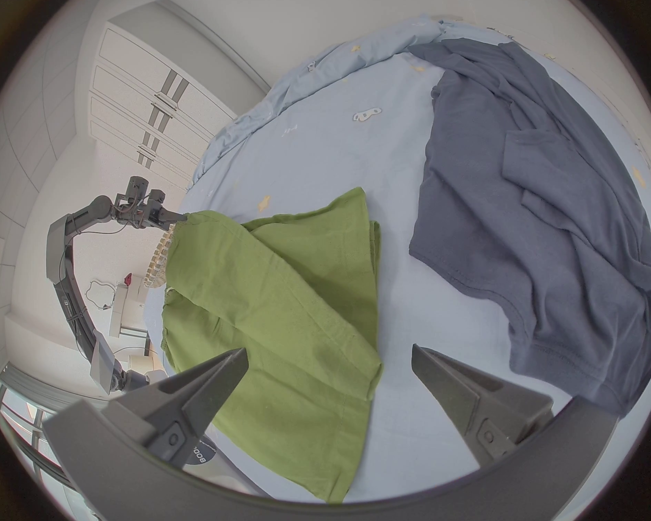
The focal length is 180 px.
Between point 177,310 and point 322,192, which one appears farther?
point 177,310

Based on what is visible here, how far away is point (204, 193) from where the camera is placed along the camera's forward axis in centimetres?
64.7

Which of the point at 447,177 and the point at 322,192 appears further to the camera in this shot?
the point at 322,192

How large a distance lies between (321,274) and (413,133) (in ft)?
0.68

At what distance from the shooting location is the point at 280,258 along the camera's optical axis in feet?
0.57

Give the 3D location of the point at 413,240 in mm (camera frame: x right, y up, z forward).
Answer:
(72, 16, 137)

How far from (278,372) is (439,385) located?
0.505 feet

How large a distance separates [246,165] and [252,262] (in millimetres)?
411

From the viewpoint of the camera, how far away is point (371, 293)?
138mm

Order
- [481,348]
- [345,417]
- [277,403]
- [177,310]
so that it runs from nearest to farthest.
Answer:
[481,348] → [345,417] → [277,403] → [177,310]

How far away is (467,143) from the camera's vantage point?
132mm

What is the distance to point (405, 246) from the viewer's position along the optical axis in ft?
0.48

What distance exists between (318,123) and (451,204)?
0.33 m

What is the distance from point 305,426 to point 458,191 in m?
0.24

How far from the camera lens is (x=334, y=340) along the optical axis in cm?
12.0

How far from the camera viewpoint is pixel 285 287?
0.16m

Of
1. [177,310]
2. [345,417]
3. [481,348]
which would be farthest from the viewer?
[177,310]

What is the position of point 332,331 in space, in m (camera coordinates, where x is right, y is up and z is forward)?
(0.005, -0.050, 0.122)

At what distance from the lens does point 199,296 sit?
233 mm

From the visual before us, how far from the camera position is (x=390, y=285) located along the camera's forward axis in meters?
0.14

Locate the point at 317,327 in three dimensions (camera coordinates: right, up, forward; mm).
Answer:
(-6, -50, 129)

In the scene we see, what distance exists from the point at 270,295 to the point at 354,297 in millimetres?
80
